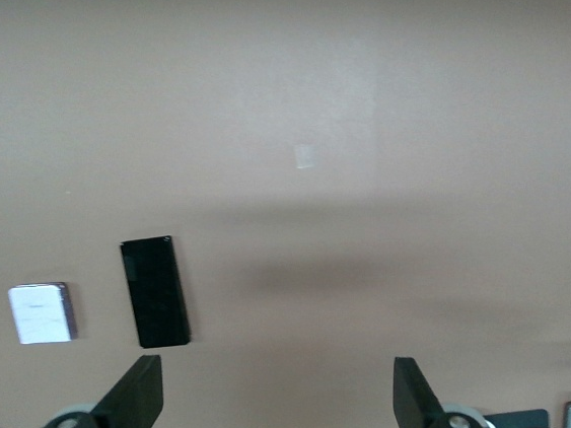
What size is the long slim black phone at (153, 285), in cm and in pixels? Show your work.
True span ≈ 15.8 cm
Opposite edges: (144, 238), (166, 346)
Apparent span = √((166 - 144)² + (346 - 238)²) = 110 px
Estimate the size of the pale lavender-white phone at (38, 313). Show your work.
True span ≈ 8.2 cm
Opposite edges: (13, 317), (72, 309)
Apparent span = √((72 - 13)² + (317 - 309)²) = 60 px
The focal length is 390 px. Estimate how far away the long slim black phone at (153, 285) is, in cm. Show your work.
Depth = focal length × true span / apparent span = 390 × 15.8 / 110 = 56.0 cm
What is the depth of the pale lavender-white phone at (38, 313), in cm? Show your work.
Depth = focal length × true span / apparent span = 390 × 8.2 / 60 = 53.3 cm
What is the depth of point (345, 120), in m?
0.507
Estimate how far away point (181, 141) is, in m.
0.518
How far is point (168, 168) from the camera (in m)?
0.524
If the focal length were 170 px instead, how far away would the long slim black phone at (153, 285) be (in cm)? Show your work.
Depth = focal length × true span / apparent span = 170 × 15.8 / 110 = 24.4 cm
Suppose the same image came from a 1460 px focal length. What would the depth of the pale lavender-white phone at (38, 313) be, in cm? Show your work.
Depth = focal length × true span / apparent span = 1460 × 8.2 / 60 = 199.5 cm
